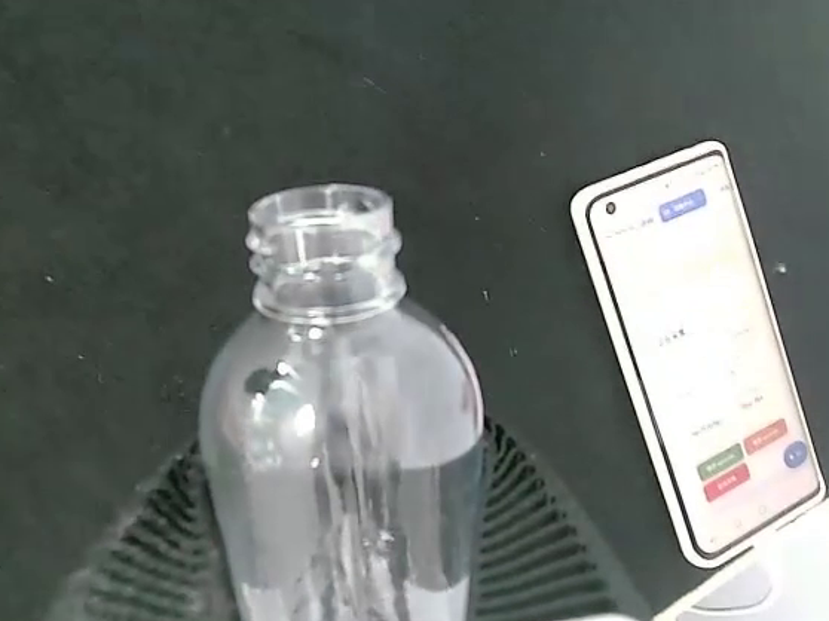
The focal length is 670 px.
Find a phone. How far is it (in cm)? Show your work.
Position in the image: (663, 233)
Edges: (643, 166), (759, 533)
Apparent size = sqrt((759 - 643)^2 + (533 - 166)^2) = 385 px
Actual size: about 16.2 cm
Depth = focal length * actual size / apparent size = 670 * 16.2 / 385 = 28.2 cm
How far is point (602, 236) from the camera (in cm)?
25.8
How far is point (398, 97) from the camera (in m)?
0.236
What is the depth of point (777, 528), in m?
0.292
